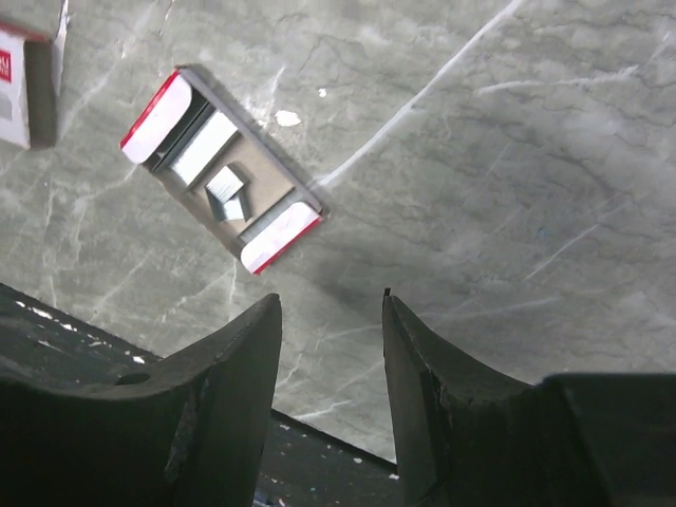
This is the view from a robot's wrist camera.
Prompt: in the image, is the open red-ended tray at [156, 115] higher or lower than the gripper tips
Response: higher

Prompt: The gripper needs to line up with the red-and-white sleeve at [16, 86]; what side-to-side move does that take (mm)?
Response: 110 mm left

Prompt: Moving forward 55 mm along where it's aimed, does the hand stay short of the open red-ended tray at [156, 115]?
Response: no

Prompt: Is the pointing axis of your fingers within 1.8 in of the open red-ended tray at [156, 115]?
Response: no

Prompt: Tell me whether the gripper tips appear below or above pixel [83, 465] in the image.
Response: above

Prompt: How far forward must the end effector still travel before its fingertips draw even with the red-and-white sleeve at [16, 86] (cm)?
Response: ~5.3 cm

